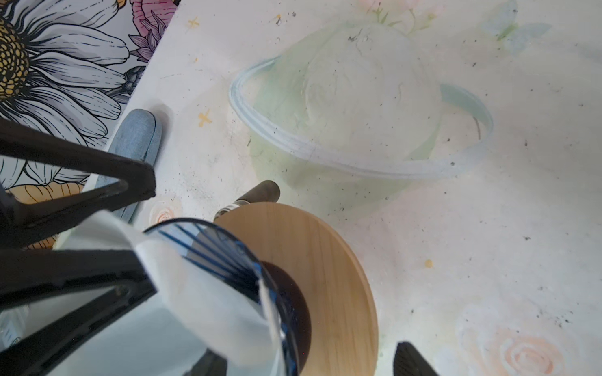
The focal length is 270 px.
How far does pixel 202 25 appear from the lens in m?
0.382

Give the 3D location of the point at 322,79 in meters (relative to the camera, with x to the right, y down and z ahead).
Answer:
(0.023, -0.104, 0.289)

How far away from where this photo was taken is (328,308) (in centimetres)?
12.5

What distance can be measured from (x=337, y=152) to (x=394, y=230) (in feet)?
0.286

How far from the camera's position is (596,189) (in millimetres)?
181

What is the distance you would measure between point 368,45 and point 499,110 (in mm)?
131

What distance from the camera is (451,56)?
0.778 feet

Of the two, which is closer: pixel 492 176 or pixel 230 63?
pixel 492 176

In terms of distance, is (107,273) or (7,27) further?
(7,27)

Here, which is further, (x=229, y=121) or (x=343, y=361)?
(x=229, y=121)

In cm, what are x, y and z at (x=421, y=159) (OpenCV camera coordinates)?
(10.4, -2.2, 23.3)

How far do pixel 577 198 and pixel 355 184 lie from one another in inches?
6.28

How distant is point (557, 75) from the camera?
20.2 cm

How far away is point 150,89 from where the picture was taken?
406 mm

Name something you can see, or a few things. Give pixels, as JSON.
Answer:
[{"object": "blue glass dripper", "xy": [219, 251]}]

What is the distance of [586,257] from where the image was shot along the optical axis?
6.97 inches

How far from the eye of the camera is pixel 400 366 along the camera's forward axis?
0.271 feet

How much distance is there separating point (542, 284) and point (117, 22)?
58.0 centimetres
